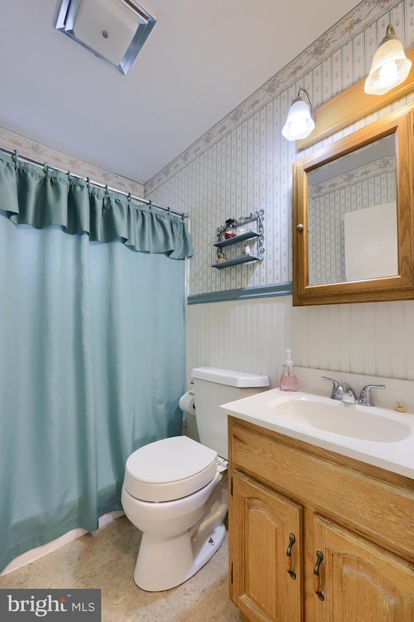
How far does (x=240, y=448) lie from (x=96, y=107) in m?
1.96

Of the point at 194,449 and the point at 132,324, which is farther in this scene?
the point at 132,324

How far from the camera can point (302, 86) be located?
1.25m

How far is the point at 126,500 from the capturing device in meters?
1.09

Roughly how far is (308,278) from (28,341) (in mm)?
1349

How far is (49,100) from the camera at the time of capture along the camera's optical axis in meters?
1.50

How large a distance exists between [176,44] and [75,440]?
6.55ft

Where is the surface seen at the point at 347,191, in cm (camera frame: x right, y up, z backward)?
(57, 48, -106)

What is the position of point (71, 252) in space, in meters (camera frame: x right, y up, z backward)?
(-0.73, 0.31, -1.40)

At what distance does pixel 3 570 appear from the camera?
117 cm

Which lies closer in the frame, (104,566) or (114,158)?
(104,566)

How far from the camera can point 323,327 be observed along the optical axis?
114 cm

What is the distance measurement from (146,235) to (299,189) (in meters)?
0.96

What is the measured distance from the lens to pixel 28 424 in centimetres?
126

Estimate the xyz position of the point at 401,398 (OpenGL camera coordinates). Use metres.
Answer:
(0.67, -0.30, -0.91)

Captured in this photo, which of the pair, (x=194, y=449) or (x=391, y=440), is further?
(x=194, y=449)

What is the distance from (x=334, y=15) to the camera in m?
1.10

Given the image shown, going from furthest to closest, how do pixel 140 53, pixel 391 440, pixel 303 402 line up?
1. pixel 140 53
2. pixel 303 402
3. pixel 391 440

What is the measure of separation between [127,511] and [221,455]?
1.64ft

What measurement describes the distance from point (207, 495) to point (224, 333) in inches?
31.8

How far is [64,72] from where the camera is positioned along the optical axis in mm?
1334

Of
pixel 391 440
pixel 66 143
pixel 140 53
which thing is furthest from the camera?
pixel 66 143

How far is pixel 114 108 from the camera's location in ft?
5.08
